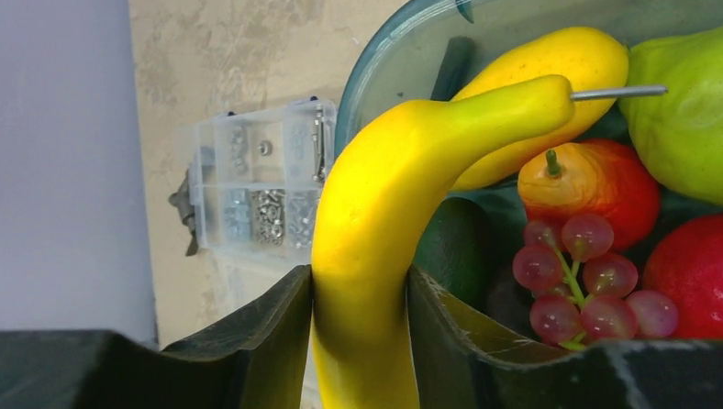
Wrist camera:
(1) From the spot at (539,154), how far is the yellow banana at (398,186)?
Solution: 8.8cm.
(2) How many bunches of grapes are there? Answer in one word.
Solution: One
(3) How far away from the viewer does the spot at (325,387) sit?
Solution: 14.1cm.
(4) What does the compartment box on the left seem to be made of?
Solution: It seems to be made of clear plastic.
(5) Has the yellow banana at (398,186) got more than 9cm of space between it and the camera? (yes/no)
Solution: Yes.
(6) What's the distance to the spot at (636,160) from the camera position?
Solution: 17.1cm.
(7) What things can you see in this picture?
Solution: There is a banana held by a dark gripper, a bowl of other fruit including grapes, and a clear compartment box of small metal parts.
